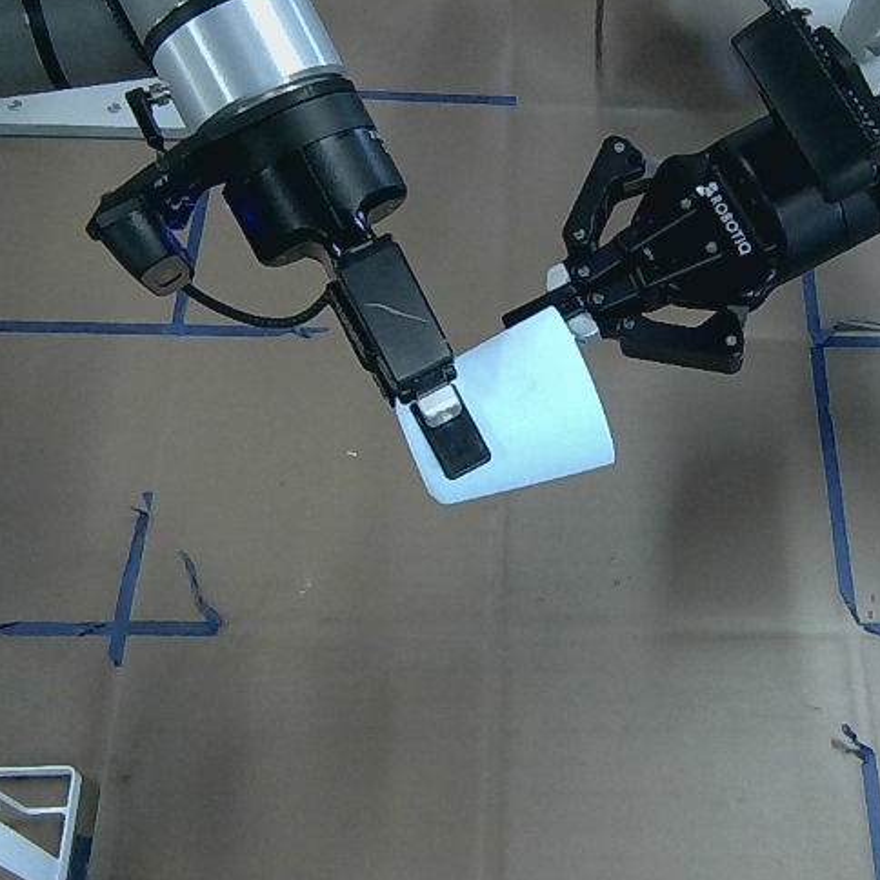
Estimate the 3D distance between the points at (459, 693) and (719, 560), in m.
0.203
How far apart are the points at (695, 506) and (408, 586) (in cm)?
21.0
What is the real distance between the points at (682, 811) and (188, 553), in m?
0.376
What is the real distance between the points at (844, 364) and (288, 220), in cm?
54.0
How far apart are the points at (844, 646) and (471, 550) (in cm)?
26.4
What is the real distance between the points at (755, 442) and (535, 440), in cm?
39.4
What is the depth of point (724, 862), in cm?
78.2
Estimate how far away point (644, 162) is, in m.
0.613
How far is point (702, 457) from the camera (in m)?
0.930
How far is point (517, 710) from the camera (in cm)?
82.7
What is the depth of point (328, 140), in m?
0.542
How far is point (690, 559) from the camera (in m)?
0.887
